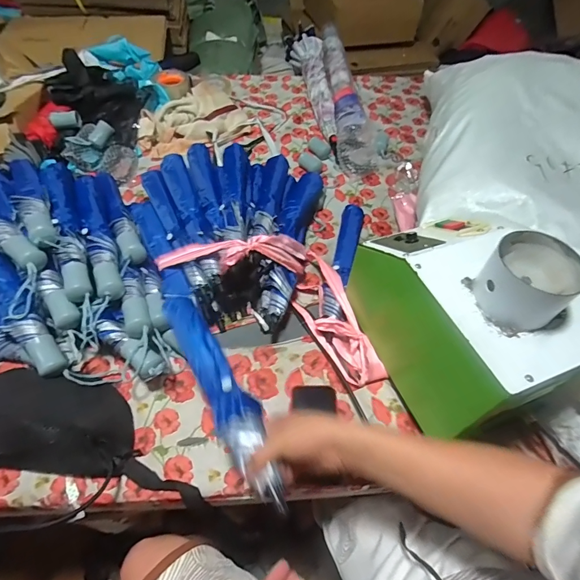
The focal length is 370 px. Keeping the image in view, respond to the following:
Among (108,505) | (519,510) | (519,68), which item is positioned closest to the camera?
(519,510)

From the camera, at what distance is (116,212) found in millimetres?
711

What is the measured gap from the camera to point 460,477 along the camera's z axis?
14.45 inches

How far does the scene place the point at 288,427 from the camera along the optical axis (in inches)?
16.92

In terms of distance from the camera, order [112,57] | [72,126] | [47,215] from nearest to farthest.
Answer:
[47,215] < [72,126] < [112,57]

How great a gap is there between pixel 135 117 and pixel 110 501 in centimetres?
84.5

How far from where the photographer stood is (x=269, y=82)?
115.3cm

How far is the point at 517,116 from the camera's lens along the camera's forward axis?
2.560 feet

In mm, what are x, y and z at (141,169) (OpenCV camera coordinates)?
(-361, -292, 908)

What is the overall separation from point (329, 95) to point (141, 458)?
3.224 feet

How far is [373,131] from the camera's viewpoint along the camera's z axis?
1.027 m

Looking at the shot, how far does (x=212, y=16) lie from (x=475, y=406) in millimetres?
1729

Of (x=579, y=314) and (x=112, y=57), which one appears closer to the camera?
(x=579, y=314)

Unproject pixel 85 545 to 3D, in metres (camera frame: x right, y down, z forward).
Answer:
(-0.540, 0.674, 0.984)

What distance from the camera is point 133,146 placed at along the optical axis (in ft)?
2.972

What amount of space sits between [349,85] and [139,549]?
1.184 meters

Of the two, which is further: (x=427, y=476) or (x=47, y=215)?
(x=47, y=215)

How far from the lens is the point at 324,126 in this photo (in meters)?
0.992

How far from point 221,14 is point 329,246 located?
132.5 cm

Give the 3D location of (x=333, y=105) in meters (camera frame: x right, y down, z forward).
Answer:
(0.120, -0.502, 1.019)

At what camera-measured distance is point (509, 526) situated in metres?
0.343

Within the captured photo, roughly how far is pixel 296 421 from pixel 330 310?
0.881ft

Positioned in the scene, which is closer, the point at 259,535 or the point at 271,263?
the point at 271,263
